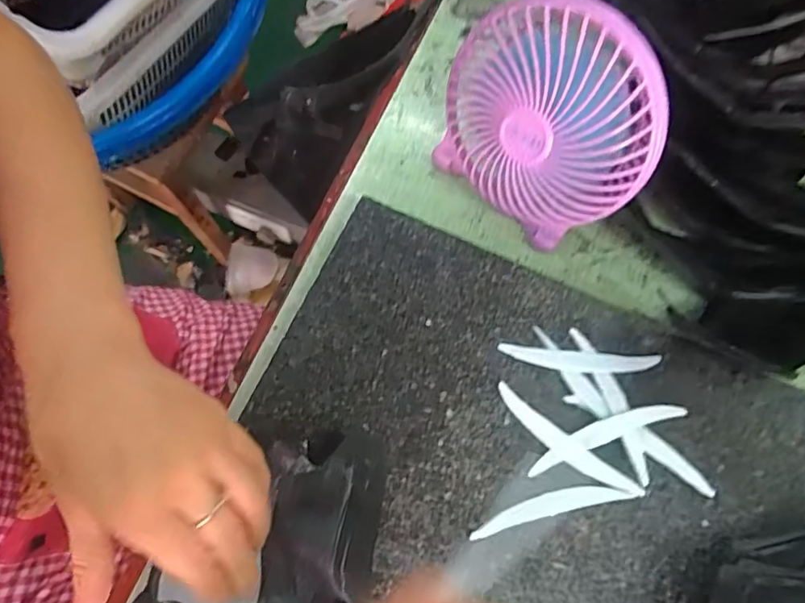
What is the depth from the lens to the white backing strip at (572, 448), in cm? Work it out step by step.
Opposite edges: (499, 384), (643, 494)
Physical size across the line of sight ≈ 10.2 cm
Size in the image = √((643 - 499)² + (494 - 384)²) = 181 px
Focal length ≈ 560 px
Depth = focal length · physical size / size in the image = 560 · 10.2 / 181 = 31.6 cm
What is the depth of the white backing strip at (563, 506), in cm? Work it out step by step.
Opposite edges: (469, 539), (644, 492)
Physical size across the line of sight ≈ 9.9 cm
Size in the image = √((644 - 469)² + (539 - 492)²) = 181 px
Depth = focal length · physical size / size in the image = 560 · 9.9 / 181 = 30.6 cm
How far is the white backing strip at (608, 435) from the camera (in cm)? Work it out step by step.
Opposite edges: (534, 469), (684, 408)
Physical size across the line of sight ≈ 9.1 cm
Size in the image = √((684 - 534)² + (469 - 408)²) = 162 px
Depth = focal length · physical size / size in the image = 560 · 9.1 / 162 = 31.5 cm
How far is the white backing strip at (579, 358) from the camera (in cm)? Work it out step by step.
Opposite edges: (497, 349), (660, 361)
Physical size across the line of sight ≈ 9.7 cm
Size in the image = √((660 - 497)² + (361 - 349)²) = 163 px
Depth = focal length · physical size / size in the image = 560 · 9.7 / 163 = 33.3 cm
